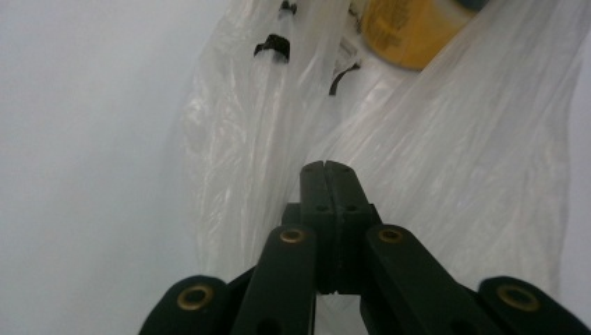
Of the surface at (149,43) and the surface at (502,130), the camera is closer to the surface at (502,130).
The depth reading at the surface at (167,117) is 6.3 inches.
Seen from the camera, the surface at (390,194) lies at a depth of 5.3 inches.
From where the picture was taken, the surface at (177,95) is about 6.5 inches away.
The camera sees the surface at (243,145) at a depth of 5.8 inches.
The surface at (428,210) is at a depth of 5.3 inches.
